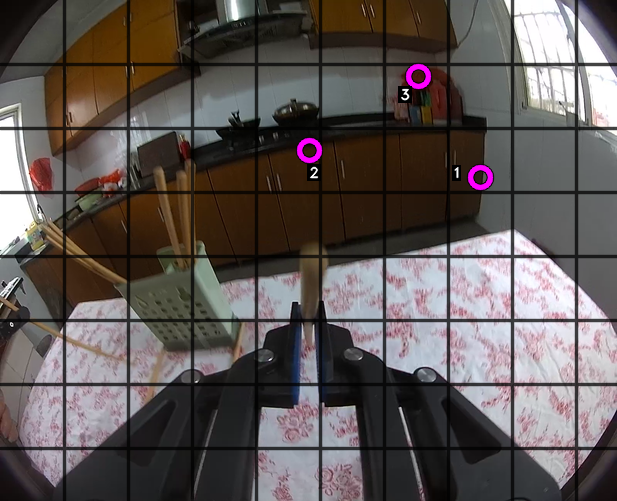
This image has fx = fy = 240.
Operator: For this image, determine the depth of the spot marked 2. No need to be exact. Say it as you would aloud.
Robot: One hundred twenty-six centimetres
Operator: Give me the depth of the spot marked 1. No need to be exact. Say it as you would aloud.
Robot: One hundred thirty-nine centimetres
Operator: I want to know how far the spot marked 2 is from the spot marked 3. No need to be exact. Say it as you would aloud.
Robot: One hundred twenty centimetres
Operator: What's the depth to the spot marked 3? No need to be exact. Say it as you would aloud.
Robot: One hundred thirty-four centimetres
